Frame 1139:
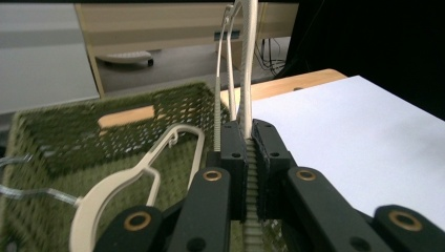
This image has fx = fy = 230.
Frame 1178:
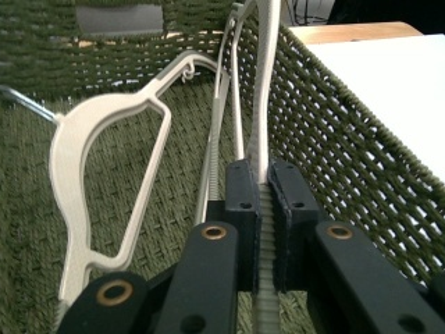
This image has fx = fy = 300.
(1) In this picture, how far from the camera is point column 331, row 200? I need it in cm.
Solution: 27.1 centimetres.
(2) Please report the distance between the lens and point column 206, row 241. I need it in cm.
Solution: 7.0 centimetres.
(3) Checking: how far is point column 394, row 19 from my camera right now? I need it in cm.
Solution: 133.4 centimetres.
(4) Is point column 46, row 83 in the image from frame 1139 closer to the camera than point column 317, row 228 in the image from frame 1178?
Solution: No.
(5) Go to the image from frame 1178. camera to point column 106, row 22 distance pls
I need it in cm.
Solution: 29.1 centimetres.
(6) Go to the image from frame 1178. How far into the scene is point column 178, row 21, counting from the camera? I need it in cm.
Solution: 31.9 centimetres.
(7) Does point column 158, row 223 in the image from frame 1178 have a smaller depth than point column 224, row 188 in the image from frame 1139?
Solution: No.
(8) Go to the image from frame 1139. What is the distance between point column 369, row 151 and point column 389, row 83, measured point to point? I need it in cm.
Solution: 89.1 centimetres.
